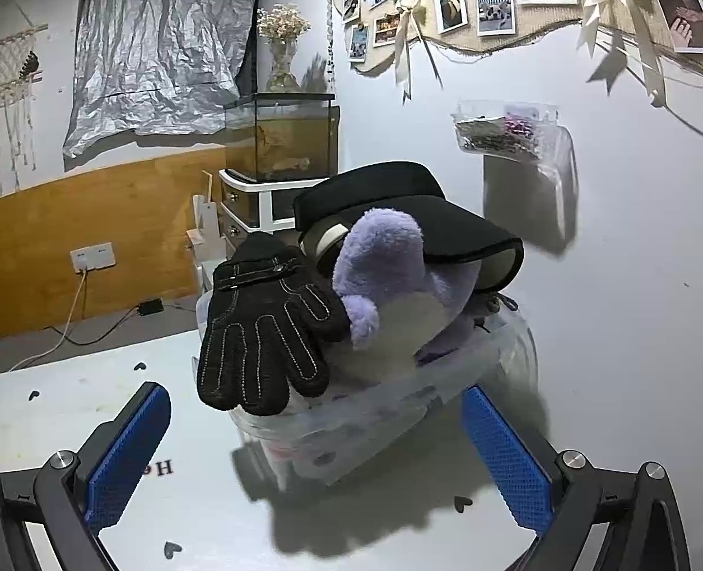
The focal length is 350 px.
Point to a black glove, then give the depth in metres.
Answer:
(265, 332), 0.287 metres

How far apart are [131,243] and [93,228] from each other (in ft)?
0.524

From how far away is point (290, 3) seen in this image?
0.773 meters

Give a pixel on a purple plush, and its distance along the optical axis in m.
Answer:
[394,270], 0.255 m

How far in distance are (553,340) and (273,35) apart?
2.597 feet

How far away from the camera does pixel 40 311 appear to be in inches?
35.61

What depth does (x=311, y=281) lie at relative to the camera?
1.067 feet

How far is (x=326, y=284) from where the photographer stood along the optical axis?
0.990ft

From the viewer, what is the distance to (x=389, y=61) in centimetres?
53.9

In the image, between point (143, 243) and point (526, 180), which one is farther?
point (143, 243)

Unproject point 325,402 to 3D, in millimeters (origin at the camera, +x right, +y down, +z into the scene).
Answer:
(-20, 96, 273)

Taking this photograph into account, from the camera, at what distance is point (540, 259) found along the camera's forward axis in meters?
0.404

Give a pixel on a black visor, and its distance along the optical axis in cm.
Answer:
(457,231), 28.7 cm

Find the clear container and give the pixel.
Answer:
(372,422)

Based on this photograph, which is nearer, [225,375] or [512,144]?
[225,375]

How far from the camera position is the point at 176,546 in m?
0.287

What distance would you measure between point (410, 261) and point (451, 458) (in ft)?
1.122

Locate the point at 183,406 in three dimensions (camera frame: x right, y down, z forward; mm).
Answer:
(-277, 204, 502)

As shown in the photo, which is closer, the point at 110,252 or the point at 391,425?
the point at 391,425

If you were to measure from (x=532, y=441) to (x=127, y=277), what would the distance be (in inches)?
51.98

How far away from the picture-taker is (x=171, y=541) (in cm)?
29.2
